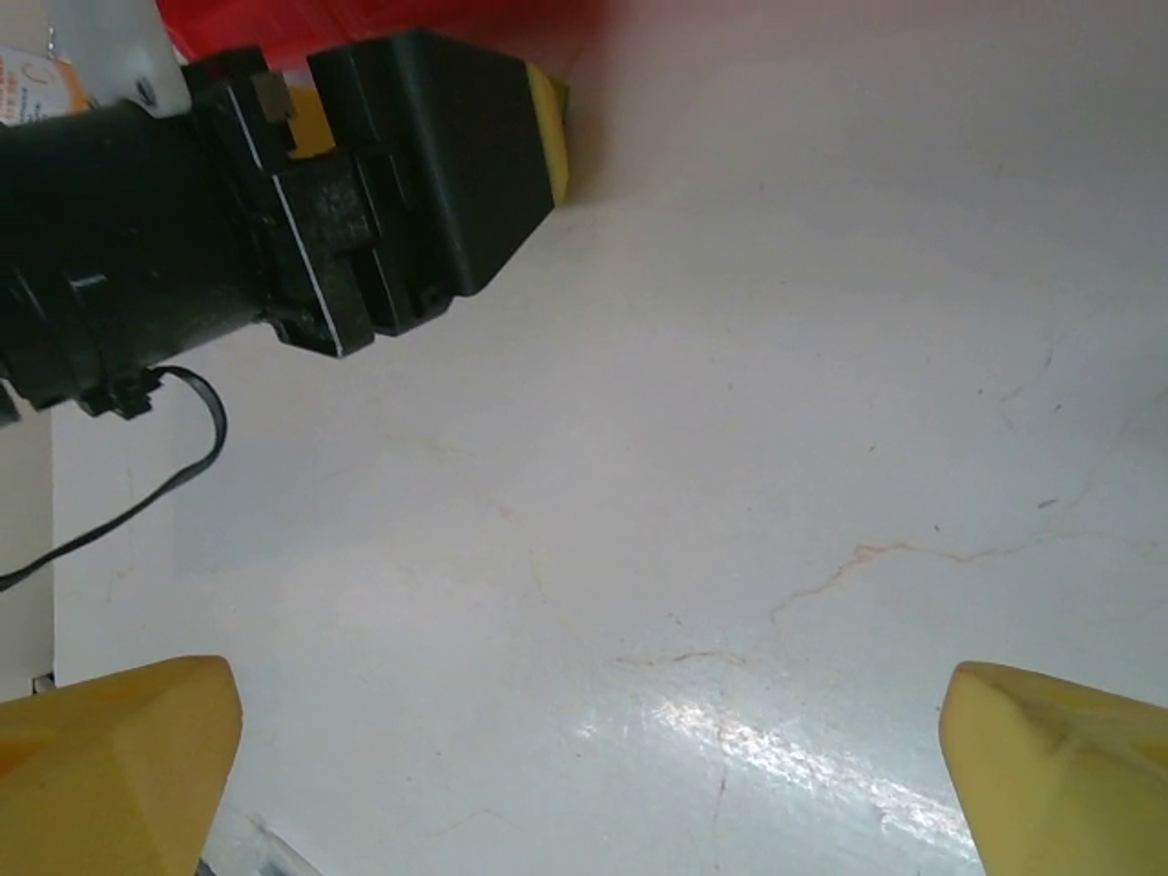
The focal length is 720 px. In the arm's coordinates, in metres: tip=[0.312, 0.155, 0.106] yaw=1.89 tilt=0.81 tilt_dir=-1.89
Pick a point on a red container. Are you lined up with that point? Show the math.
Red container: at (289, 28)
Spot straight below the gripper: (852, 578)
Error right in the image ≈ -0.165 m
Error up in the image ≈ 0.162 m
Image right, in the arm's axes = (cos(yaw), sin(yaw)) = (cos(1.89), sin(1.89)) = (-0.314, 0.949)
Image up, in the arm's axes = (-sin(yaw), cos(yaw)) = (-0.949, -0.314)
Move = error right × image right + error up × image up = -0.165 × (-0.314, 0.949) + 0.162 × (-0.949, -0.314) = (-0.102, -0.207) m
Goal = tip + move = (0.312, 0.155) + (-0.102, -0.207) = (0.210, -0.052) m
Length of the move = √((-0.102)² + (-0.207)²) = 0.231 m
Lined up (within 0.02 m)? 0.231 ≥ 0.02, so no
